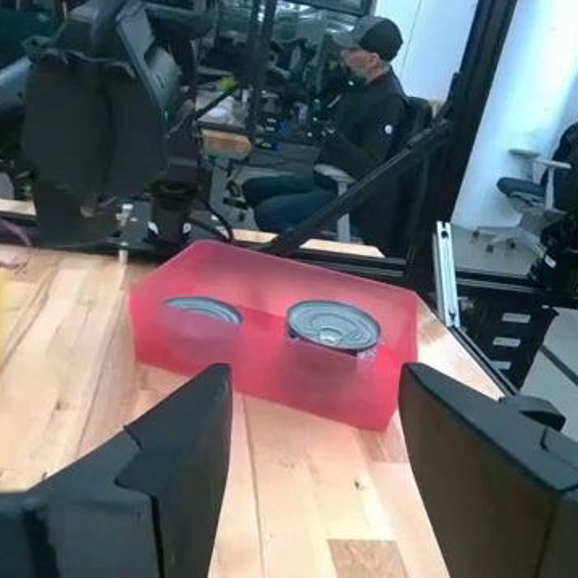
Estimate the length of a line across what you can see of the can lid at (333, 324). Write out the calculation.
Real span ≈ 8.4 cm
Opposite edges: (287, 313), (379, 336)
Apparent span = √((379 - 287)² + (336 - 313)²) = 95 px
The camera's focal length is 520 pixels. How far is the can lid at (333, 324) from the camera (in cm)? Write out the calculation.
Distance = focal length · real span / apparent span = 520 · 8.4 / 95 = 46.0 cm
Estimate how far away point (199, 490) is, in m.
0.076
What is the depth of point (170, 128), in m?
0.246
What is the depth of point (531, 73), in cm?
351.7
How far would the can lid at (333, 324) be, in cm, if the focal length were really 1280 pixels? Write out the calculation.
Distance = focal length · real span / apparent span = 1280 · 8.4 / 95 = 113.2 cm
